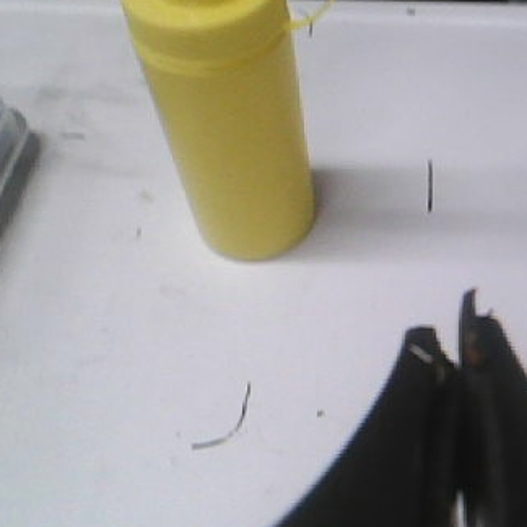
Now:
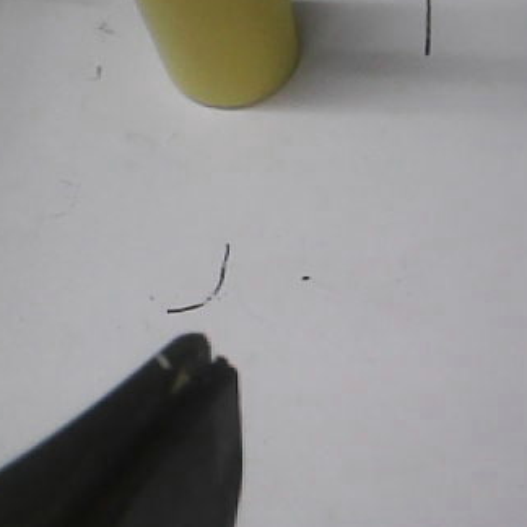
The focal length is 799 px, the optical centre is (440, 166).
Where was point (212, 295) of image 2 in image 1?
[234, 431]
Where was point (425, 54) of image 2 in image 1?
[428, 210]
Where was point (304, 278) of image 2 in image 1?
[319, 414]
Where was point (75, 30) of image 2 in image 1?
[120, 198]
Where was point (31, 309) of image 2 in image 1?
[71, 449]
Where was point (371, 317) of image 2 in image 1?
hidden
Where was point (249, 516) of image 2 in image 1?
out of view
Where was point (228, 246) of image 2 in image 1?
[249, 385]
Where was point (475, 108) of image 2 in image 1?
[470, 257]
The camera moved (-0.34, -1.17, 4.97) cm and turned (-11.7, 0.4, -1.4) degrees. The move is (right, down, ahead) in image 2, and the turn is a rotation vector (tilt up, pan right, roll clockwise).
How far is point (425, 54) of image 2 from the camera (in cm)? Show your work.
In image 1: (428, 210)
Lens distortion: small
Without the rotation = (428, 210) rotated by (11.7, -0.4, 1.4) degrees = (423, 46)
Shift in y = 46 - 54 = -8 px, too small to triangulate
Depth by eye ≈ 39.8 cm
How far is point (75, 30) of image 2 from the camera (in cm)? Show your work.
In image 1: (120, 198)
Lens distortion: small
Without the rotation = (120, 198) rotated by (11.7, -0.4, 1.4) degrees = (110, 25)
Shift in x = 110 - 75 = 35 px
Pixels from centre = 110 - 440 = -330 px
Depth = (focal length · move right - pixels from centre · move ahead) / shift = (799 · (-0.34) - (-330) · 4.97) / 35 = (-271.66 - (-1640.1)) / 35 = 1368.44 / 35 = 39.1 cm
